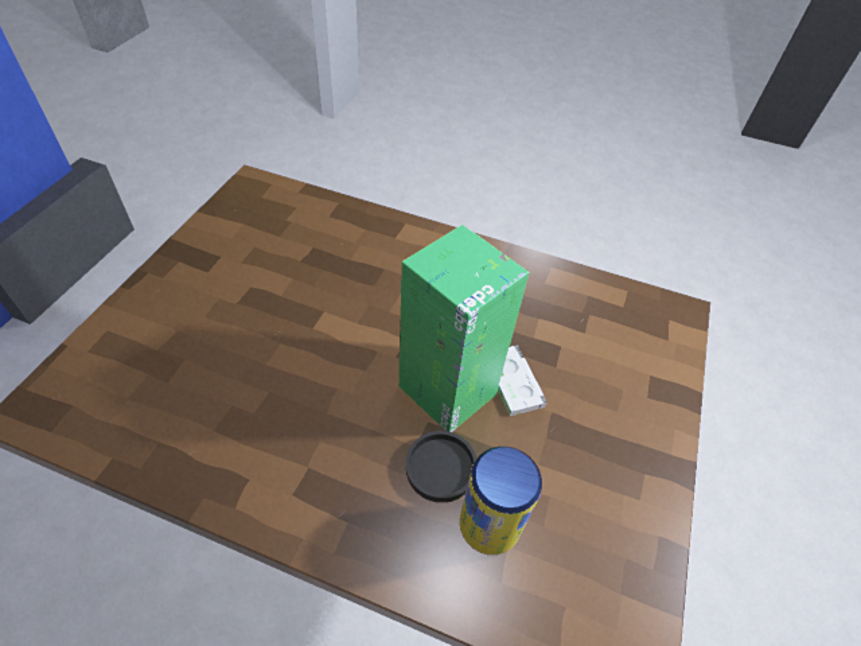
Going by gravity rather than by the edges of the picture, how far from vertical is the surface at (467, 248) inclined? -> 90°.
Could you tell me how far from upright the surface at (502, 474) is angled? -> 90°.
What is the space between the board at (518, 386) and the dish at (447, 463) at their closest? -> 7.2 centimeters.
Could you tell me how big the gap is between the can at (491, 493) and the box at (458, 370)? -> 8.3 centimeters.
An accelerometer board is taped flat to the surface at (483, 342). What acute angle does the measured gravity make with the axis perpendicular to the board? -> 90°.
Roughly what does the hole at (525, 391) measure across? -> 2.0 centimeters.
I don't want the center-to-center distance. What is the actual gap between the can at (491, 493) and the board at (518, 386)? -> 10.7 centimeters.
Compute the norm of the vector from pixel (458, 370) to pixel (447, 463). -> 13.4 centimeters.
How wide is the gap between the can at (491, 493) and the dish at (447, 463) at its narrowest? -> 0.8 centimeters.
